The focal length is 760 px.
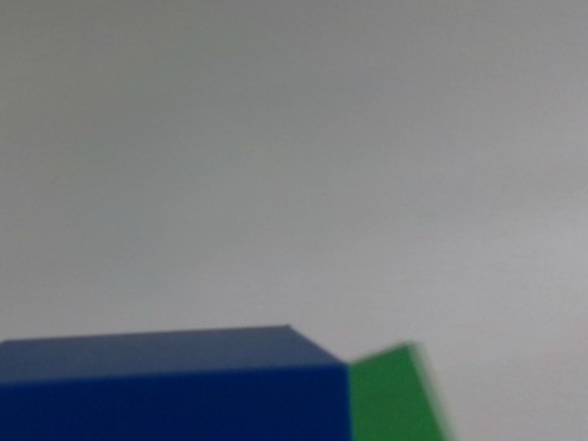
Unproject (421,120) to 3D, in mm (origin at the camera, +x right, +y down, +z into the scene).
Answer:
(59, -46, 360)

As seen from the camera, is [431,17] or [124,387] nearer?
[124,387]

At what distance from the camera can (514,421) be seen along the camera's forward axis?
344mm

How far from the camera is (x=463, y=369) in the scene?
1.136 ft

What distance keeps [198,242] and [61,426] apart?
0.267m

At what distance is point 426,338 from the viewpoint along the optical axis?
0.347 meters

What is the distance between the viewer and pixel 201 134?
35.6 centimetres

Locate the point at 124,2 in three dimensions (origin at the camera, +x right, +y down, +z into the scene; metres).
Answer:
(-0.082, -0.106, 0.363)

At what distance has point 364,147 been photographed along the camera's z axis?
0.358 meters

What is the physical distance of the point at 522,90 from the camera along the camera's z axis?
0.363m

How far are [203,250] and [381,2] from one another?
5.70 inches

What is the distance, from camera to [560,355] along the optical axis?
349mm

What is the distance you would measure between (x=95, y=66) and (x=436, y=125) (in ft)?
0.535

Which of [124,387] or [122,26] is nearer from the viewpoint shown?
[124,387]

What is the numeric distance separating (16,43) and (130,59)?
0.187ft

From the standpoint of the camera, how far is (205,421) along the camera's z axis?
3.46 inches

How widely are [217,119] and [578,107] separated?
0.165 metres

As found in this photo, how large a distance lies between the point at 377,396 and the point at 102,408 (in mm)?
268

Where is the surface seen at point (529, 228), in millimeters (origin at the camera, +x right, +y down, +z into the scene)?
(105, 4, 355)

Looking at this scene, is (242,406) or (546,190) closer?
(242,406)

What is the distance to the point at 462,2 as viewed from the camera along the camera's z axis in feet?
1.205
